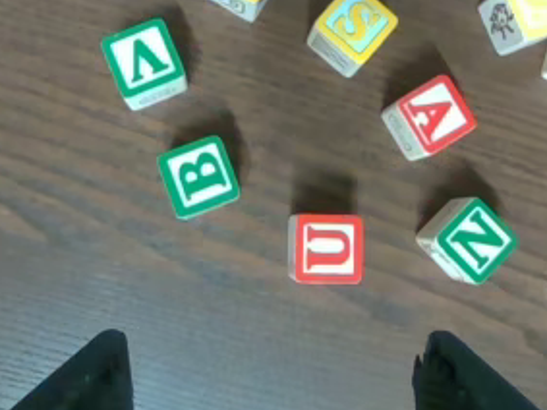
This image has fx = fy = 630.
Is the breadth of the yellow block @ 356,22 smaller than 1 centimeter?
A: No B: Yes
A

